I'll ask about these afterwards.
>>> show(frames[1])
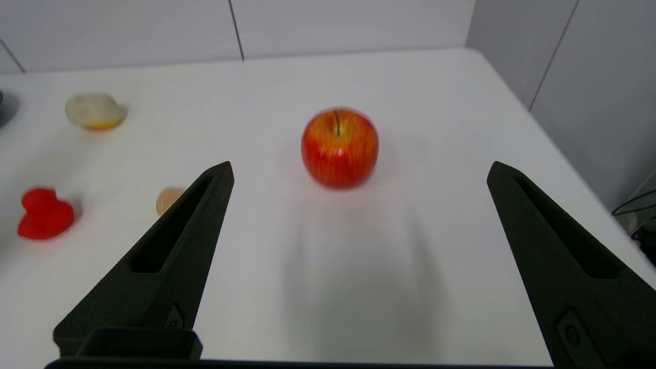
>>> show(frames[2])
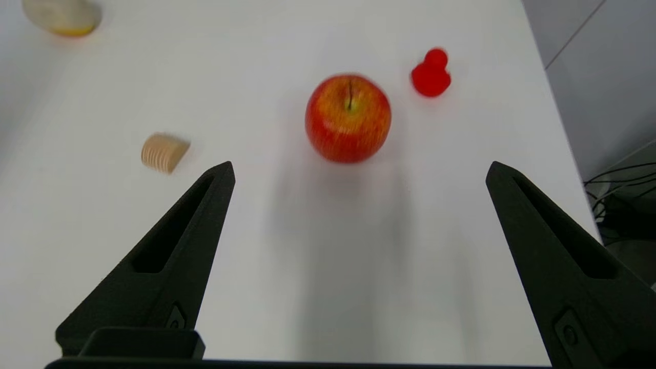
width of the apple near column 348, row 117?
7.7 cm

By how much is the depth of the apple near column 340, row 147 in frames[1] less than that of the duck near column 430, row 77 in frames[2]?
5.8 cm

